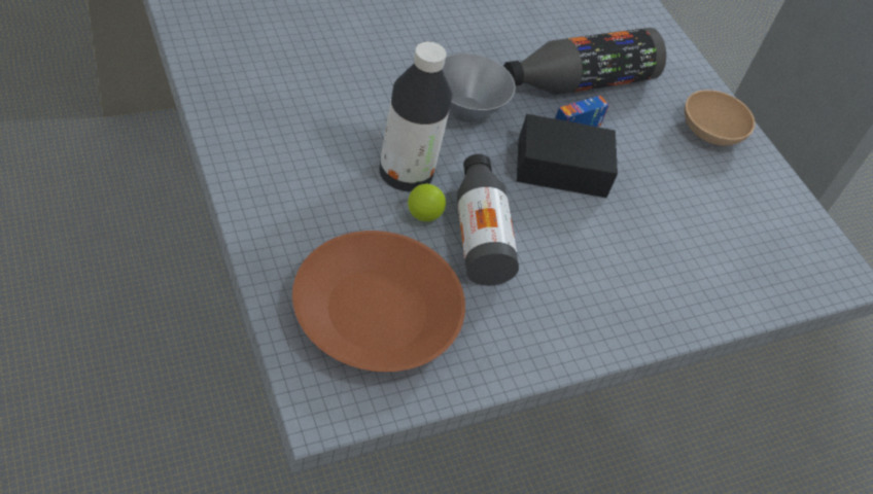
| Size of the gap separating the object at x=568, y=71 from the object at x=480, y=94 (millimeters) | 9 |
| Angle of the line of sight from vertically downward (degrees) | 41 |
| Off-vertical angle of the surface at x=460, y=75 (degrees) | 33 |
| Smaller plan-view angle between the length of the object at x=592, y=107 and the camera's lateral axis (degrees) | 30 |
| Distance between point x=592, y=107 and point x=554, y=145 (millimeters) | 97 |
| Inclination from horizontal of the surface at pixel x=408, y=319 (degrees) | 0 |
